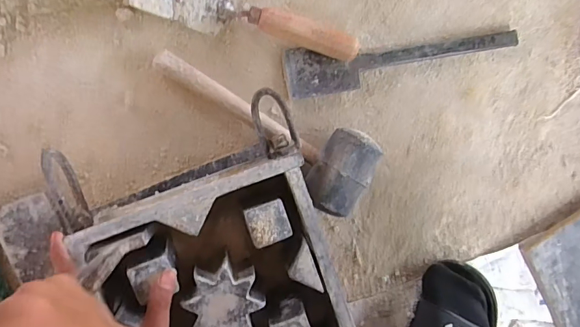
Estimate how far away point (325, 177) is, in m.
0.45
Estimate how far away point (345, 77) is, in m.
0.54
